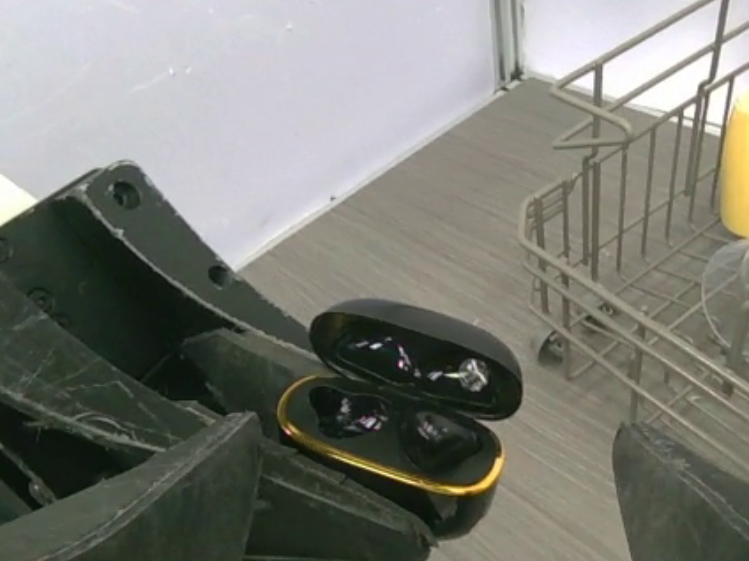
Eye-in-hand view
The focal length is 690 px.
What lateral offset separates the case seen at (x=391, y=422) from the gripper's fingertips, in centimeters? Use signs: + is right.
-1.0
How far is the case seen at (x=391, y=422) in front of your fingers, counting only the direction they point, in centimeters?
1.1
